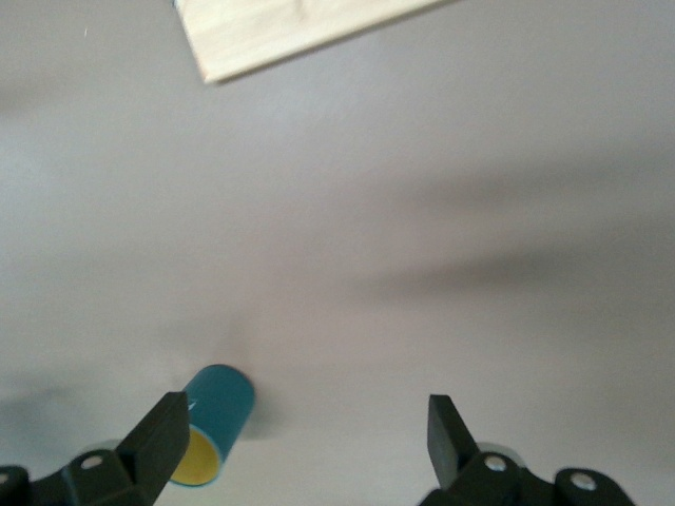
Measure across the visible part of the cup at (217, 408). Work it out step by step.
Physical size ~ 11.7 cm
Endpoints: (205, 485), (224, 365)
Size in the image = sqrt((224 - 205)**2 + (485 - 365)**2) = 121 px
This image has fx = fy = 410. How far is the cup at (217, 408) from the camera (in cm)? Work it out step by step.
Depth = focal length * physical size / size in the image = 410 * 11.7 / 121 = 39.6 cm
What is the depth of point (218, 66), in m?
0.34
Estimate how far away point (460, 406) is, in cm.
41.8
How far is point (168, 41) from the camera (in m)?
0.35
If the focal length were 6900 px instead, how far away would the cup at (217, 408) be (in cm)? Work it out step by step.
Depth = focal length * physical size / size in the image = 6900 * 11.7 / 121 = 667.2 cm
